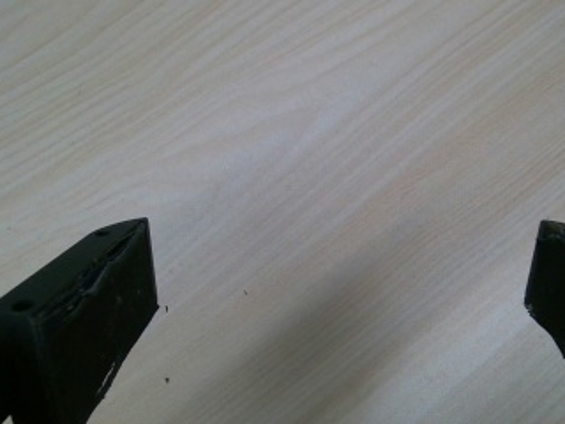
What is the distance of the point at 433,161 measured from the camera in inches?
6.88

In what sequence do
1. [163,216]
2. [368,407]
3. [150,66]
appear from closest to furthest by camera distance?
[368,407], [163,216], [150,66]

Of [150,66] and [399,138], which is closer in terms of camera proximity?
[399,138]

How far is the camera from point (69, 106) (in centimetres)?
19.6

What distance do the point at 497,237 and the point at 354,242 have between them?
0.208 ft

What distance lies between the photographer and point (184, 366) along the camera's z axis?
0.521 feet

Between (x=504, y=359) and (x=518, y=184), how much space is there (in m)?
0.077

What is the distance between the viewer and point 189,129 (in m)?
0.188

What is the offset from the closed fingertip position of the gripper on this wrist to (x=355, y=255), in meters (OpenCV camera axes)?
(0.016, 0.011, 0.053)

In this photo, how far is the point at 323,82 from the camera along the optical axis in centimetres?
19.0

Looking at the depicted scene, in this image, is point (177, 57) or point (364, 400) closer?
point (364, 400)

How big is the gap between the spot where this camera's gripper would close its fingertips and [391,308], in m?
0.064

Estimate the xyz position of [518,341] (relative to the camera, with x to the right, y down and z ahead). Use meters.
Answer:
(0.097, 0.053, 0.151)

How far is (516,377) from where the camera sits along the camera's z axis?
14.8 cm

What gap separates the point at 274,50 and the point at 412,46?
7.1 cm

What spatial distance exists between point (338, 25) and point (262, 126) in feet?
0.228

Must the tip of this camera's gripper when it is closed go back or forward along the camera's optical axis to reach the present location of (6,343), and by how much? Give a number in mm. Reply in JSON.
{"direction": "back", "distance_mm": 53}

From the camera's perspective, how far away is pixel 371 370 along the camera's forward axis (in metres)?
0.153

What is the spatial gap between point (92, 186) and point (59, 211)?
18 mm

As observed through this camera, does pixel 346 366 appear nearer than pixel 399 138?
Yes

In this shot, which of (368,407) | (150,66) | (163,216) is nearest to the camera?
(368,407)

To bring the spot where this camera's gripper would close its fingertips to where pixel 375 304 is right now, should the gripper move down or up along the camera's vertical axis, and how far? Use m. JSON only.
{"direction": "down", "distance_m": 0.032}

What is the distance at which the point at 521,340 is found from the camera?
151 mm

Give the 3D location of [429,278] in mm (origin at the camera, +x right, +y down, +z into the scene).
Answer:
(63, 28, 161)

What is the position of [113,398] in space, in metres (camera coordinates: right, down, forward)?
(-0.068, 0.075, 0.158)

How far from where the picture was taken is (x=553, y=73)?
0.599 feet

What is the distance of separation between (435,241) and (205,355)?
10.9 cm
